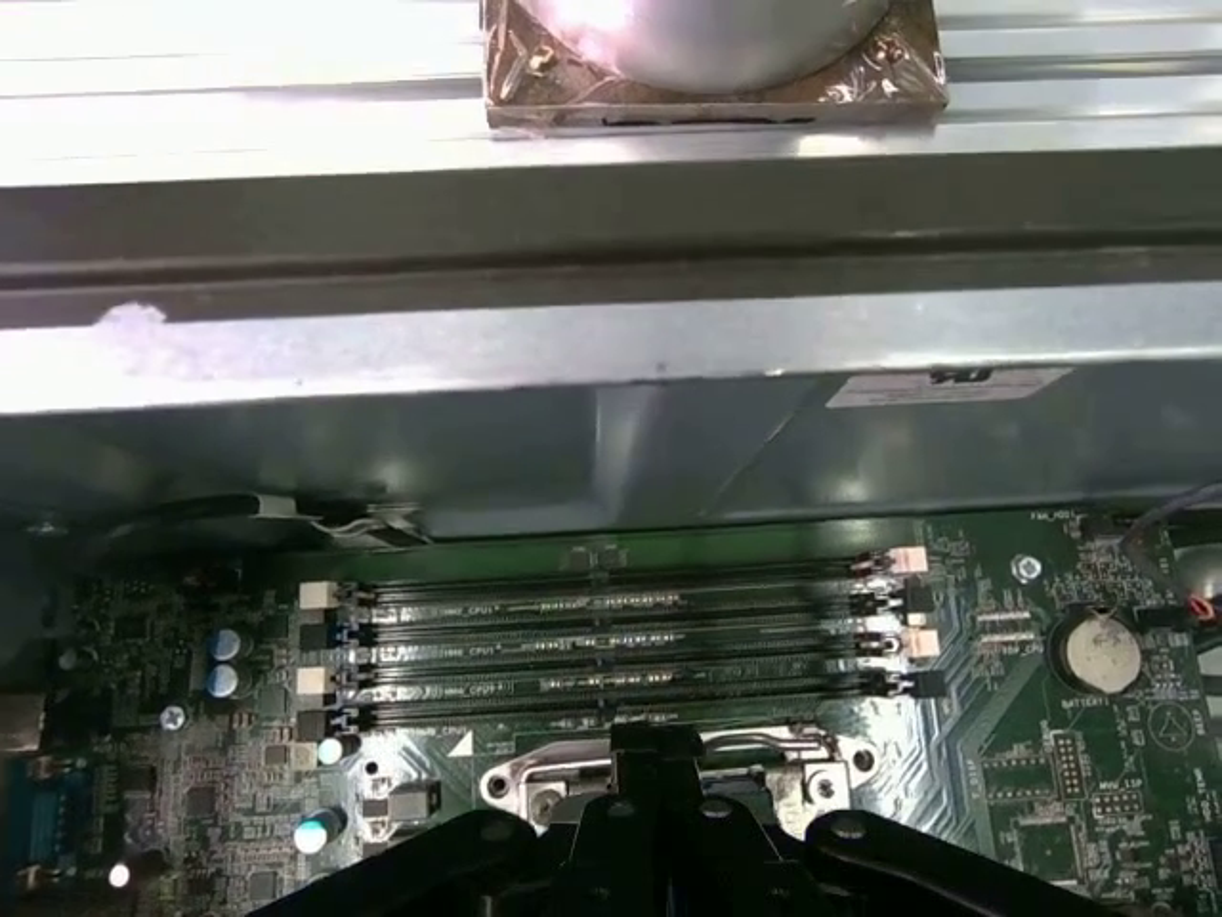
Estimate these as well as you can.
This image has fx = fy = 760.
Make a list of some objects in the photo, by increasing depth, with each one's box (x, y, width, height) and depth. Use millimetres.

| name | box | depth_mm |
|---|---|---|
| metal server chassis | [0, 0, 1222, 413] | 62 |
| silver capacitor | [107, 848, 65, 42] | 181 |
| silver capacitor | [294, 806, 54, 50] | 183 |
| silver capacitor | [317, 734, 44, 32] | 187 |
| silver capacitor | [204, 663, 50, 36] | 190 |
| silver capacitor | [206, 627, 46, 36] | 192 |
| silver capacitor | [55, 646, 44, 26] | 193 |
| black memory slot | [357, 671, 537, 57] | 198 |
| black memory slot | [386, 653, 452, 52] | 199 |
| black memory slot | [372, 609, 478, 46] | 201 |
| green motherboard | [31, 510, 1191, 407] | 203 |
| black memory slot | [361, 594, 491, 50] | 203 |
| black memory slot | [361, 558, 494, 46] | 206 |

